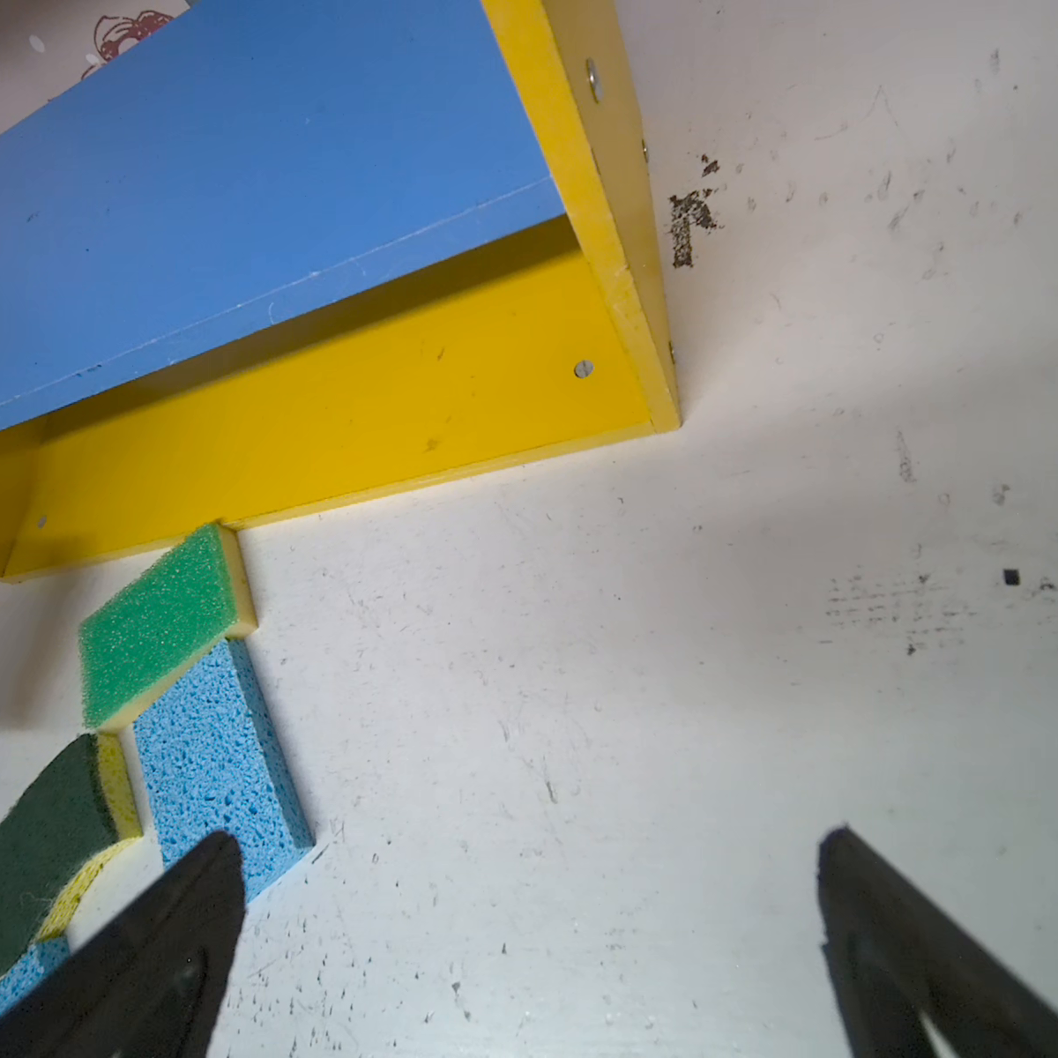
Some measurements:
The maximum extent of the green sponge seen at (172, 614) is roughly 12.1 cm.
The blue sponge seen at (219, 784) and the green sponge seen at (172, 614) sit about 10.0 cm from each other.
